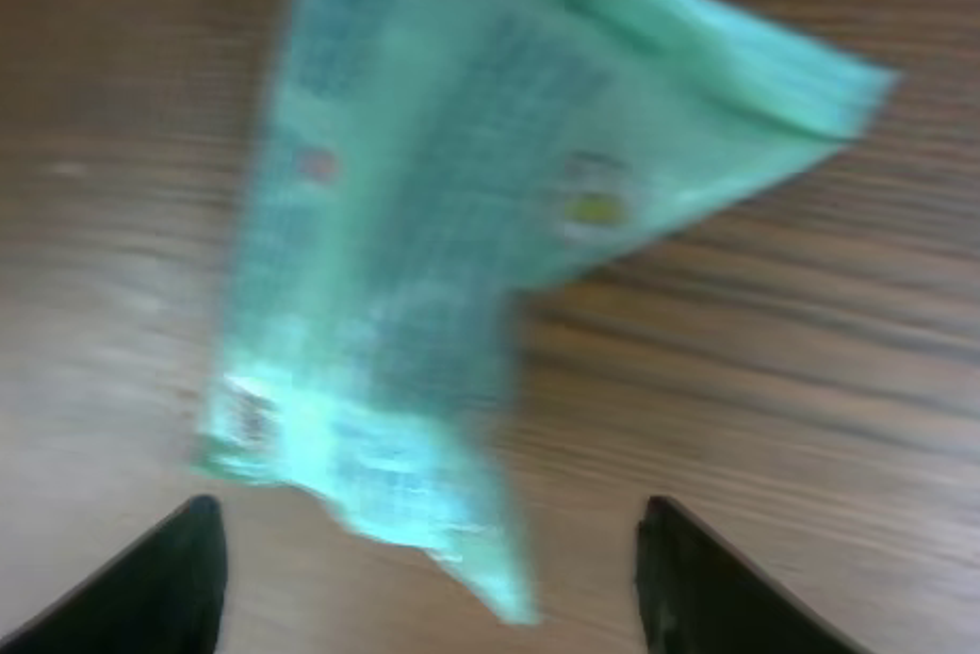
| measured fingertip distance to the teal packet at pixel (x=535, y=105) | 6.4 centimeters |
